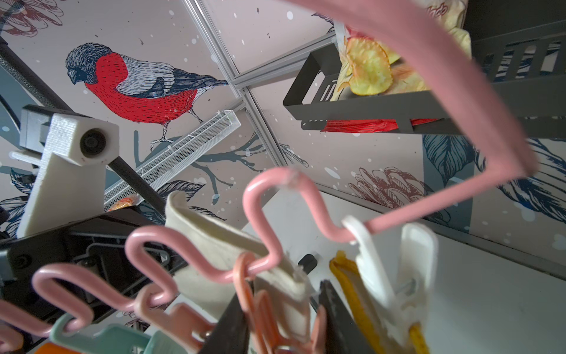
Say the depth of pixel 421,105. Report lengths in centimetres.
about 19.3 cm

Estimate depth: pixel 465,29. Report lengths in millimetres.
about 225 mm

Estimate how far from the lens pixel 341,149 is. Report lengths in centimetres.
about 59.6 cm

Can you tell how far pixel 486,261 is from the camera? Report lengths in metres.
about 0.370 m

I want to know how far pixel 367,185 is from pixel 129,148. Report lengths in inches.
about 28.1 in

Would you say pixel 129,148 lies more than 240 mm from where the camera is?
yes

